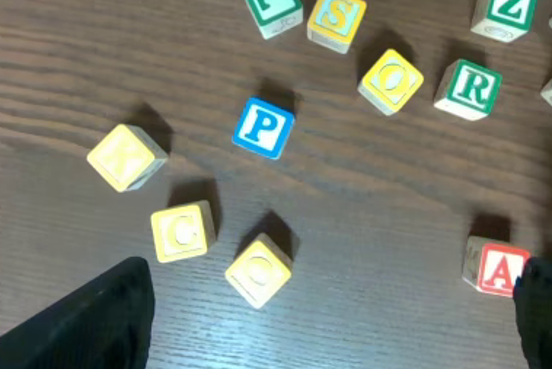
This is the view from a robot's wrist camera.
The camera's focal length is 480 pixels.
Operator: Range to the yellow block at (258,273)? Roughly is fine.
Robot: That's 11 inches.
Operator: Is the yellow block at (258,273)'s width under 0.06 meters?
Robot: Yes.
